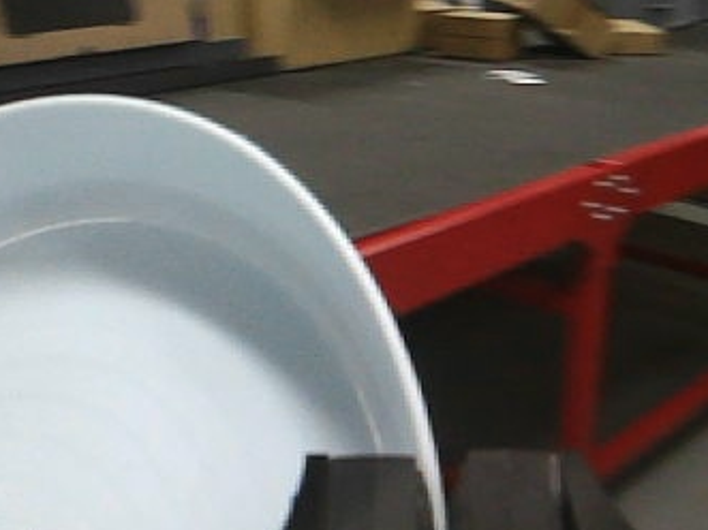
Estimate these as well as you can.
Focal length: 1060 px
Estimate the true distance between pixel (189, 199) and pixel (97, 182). ~2.1 centimeters
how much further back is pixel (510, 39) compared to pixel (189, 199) ~211.7 centimeters
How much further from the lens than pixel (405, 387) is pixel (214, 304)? ~4.2 centimeters
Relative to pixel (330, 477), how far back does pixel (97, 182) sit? ~8.9 centimeters
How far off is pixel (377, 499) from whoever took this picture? ~10.6 centimeters
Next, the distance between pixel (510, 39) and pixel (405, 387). ~224.4 centimeters
